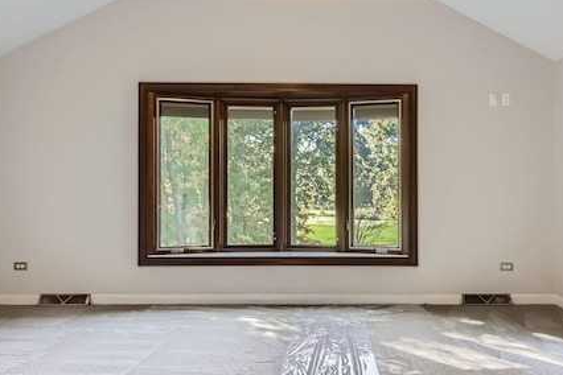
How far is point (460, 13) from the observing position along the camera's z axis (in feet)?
13.6

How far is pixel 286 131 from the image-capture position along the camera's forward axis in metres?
4.55

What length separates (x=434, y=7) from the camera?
4166 millimetres

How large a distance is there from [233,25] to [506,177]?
9.86 ft

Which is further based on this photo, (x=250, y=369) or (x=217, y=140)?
(x=217, y=140)

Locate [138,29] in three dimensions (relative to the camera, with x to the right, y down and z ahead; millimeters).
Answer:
(-1372, -1524, 4361)

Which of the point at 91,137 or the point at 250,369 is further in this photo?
the point at 91,137

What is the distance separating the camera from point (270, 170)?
15.0 ft

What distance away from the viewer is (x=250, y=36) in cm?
431

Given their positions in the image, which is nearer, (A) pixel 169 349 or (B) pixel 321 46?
(A) pixel 169 349

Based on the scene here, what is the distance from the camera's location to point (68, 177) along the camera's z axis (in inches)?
174

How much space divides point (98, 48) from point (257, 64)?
1525 mm

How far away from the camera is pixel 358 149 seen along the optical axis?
14.6 ft

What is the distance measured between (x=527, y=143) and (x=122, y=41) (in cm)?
401

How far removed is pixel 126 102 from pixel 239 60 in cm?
116

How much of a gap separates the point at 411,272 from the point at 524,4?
2.53 metres

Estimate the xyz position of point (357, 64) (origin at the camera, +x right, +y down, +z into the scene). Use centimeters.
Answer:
(74, -119, 425)

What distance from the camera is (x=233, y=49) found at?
432 centimetres

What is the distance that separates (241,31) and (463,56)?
2146 millimetres

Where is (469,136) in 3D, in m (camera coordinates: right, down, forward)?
(1.81, -0.49, 4.18)

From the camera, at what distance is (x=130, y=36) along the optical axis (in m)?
4.36
